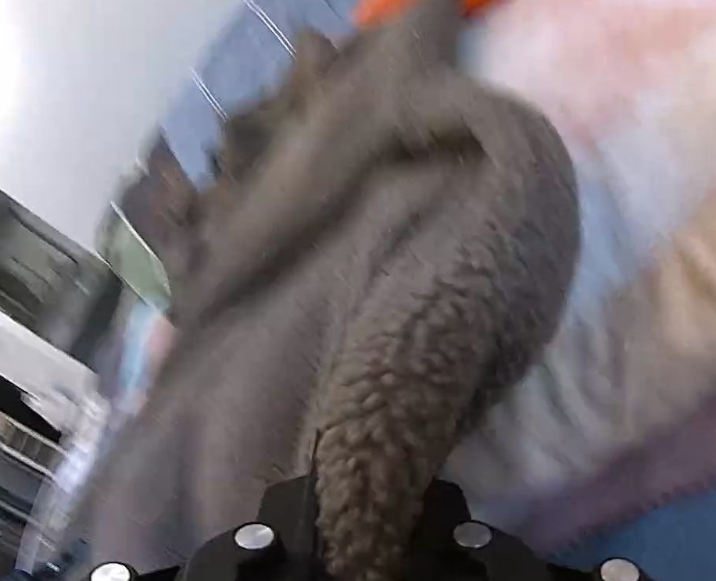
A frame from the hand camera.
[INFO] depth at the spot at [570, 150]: 0.217 meters
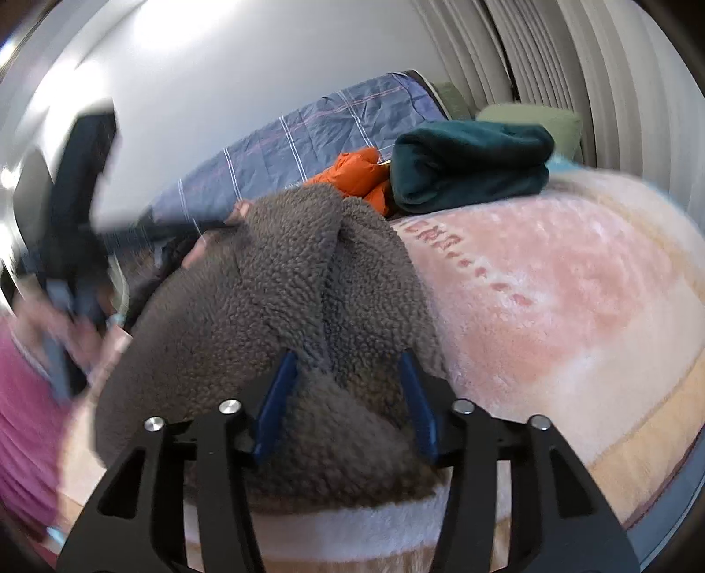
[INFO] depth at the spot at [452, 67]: 1.032 meters
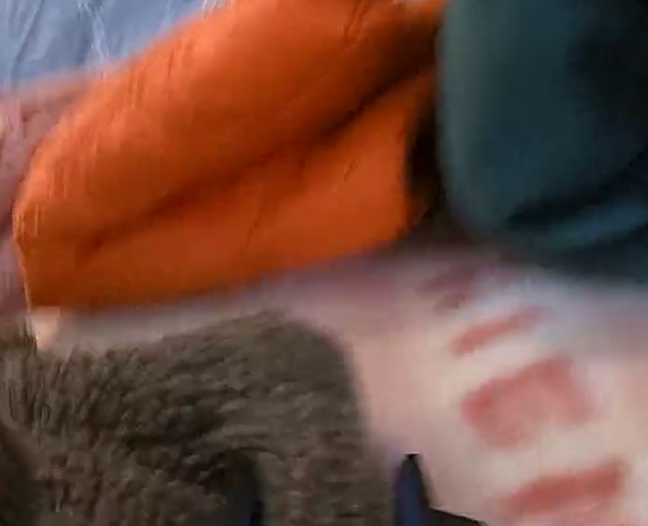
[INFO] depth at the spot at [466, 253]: 0.201 meters
